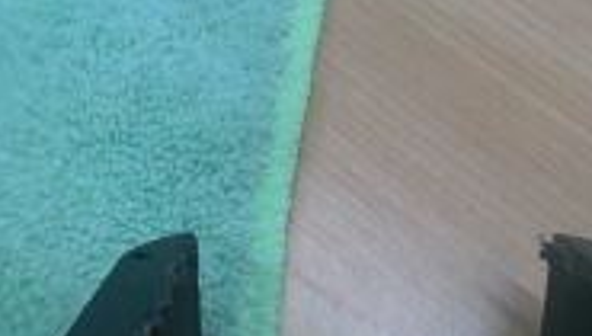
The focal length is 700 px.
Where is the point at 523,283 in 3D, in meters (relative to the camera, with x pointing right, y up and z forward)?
(0.037, -0.019, 0.111)

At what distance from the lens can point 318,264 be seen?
0.373 ft

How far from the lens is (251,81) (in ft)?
0.381

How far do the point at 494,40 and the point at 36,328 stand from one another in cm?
9.5

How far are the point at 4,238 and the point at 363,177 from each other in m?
0.058

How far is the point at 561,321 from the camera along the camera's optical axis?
84 millimetres

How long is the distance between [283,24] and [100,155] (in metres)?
0.046

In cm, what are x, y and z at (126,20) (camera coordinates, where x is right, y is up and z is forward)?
(-2.9, 2.5, 12.6)

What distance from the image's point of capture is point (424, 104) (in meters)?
0.128

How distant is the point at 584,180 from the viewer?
12.0 centimetres

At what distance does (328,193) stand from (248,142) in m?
0.019

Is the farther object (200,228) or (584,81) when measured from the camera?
(584,81)

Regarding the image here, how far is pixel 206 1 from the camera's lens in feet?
0.421

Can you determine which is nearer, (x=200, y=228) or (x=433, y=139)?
(x=200, y=228)

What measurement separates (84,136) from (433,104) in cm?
6.1

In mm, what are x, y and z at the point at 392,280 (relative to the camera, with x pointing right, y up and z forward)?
(16, -18, 112)

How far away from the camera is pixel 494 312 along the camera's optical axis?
0.357 feet

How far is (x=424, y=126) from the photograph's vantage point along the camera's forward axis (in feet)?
0.413

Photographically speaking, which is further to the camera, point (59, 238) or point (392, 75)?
point (392, 75)

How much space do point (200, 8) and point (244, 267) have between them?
5.1 centimetres

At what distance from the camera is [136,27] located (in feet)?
0.410
